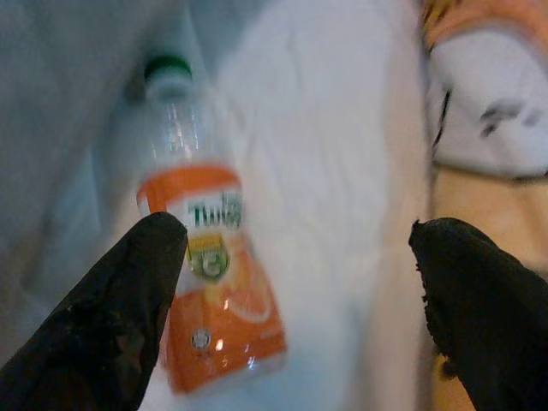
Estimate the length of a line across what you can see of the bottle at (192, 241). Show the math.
Actual size ≈ 16.9 cm
Edge pixels: (144, 79), (234, 380)
Apparent size = √((234 − 144)² + (380 − 79)²) = 314 px
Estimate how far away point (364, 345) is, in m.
0.210
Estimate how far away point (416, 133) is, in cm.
28.4
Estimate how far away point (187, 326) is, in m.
0.155
